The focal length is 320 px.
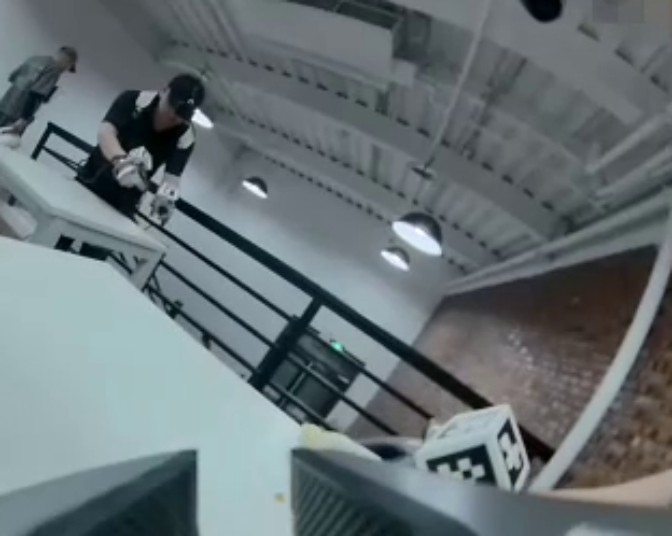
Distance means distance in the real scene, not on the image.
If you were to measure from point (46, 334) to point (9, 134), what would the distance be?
108.96 inches

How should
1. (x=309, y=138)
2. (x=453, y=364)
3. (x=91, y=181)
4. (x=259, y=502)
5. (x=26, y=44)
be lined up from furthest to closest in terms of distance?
1. (x=309, y=138)
2. (x=453, y=364)
3. (x=26, y=44)
4. (x=91, y=181)
5. (x=259, y=502)

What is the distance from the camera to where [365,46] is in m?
2.039

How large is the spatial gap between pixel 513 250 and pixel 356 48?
3.291 m

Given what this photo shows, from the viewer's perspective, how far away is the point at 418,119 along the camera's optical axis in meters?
3.020

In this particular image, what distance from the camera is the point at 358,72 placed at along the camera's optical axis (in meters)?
2.328

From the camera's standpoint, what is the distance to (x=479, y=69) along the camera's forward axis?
2.113 metres

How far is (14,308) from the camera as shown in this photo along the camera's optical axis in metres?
0.201

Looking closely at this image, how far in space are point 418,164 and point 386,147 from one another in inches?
13.58

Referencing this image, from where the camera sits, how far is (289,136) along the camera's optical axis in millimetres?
4569

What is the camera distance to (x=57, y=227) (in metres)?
0.608

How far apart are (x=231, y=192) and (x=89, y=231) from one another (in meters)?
4.242

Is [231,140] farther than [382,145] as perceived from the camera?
Yes

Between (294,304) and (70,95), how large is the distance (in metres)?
3.860

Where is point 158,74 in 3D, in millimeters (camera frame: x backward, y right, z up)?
(-3493, -2119, 2623)

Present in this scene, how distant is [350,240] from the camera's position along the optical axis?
15.824ft

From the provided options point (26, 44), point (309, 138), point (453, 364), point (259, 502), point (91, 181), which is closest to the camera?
point (259, 502)

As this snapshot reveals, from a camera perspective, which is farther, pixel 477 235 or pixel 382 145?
pixel 477 235

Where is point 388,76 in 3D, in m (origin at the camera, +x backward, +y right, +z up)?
(-2.201, 0.424, 1.318)

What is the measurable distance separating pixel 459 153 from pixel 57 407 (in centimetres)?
349.3

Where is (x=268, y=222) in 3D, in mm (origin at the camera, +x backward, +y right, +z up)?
(-4743, -972, 679)

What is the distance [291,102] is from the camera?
3247 mm

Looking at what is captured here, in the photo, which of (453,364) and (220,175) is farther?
(220,175)
